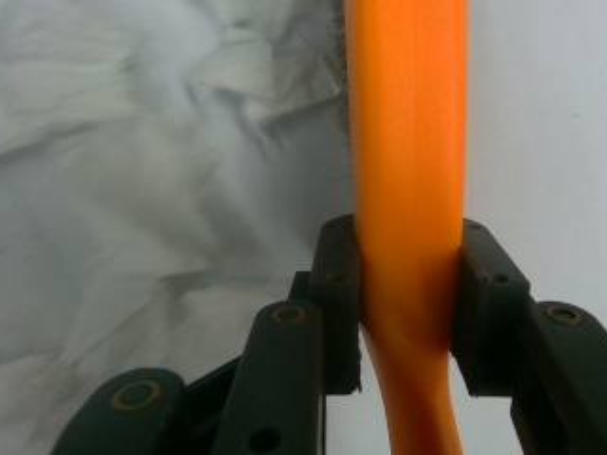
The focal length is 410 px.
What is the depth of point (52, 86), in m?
0.110
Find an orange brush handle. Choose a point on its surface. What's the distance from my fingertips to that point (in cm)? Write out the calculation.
Where the fingertips would meet: at (395, 258), depth ≈ 11.2 cm
Orange brush handle: at (406, 33), depth ≈ 7.6 cm
Ahead = object depth - fingertip depth = 7.6 - 11.2 = -3.6 cm
Right of the fingertips ≈ -0.1 cm
Down from the fingertips ≈ -4.4 cm
Total distance = √(ahead² + right² + down²) = √((-3.6)² + (-0.1)² + (-4.4)²) = 5.7 cm
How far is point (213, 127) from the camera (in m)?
0.129
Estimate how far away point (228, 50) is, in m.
0.128
